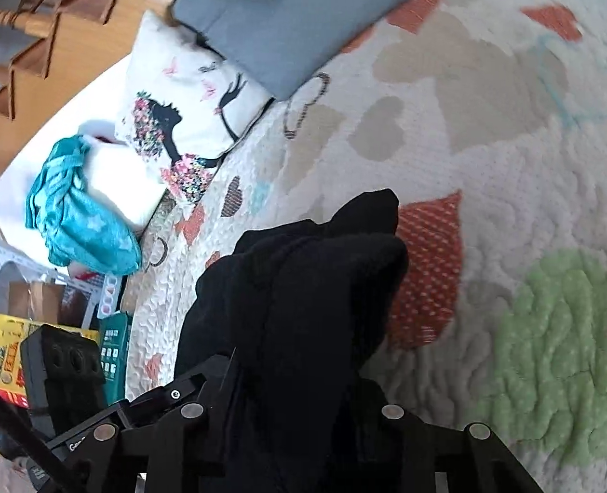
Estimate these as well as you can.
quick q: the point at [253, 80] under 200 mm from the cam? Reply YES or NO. NO
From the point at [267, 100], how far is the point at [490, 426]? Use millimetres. 514
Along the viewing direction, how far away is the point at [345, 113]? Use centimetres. 28.3
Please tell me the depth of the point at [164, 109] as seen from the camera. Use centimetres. 48.1
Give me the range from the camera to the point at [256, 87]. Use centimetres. 44.1
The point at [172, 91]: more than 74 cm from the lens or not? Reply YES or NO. NO
